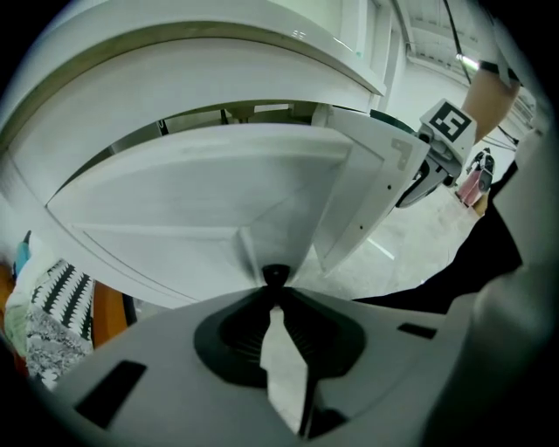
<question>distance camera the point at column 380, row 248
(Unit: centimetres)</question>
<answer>74.3 cm</answer>
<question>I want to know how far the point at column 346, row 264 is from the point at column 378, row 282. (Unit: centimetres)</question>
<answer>22.4 cm</answer>
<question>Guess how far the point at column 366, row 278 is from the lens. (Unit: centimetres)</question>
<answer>62.4 cm</answer>
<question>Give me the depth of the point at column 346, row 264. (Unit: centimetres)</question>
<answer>68.6 cm</answer>
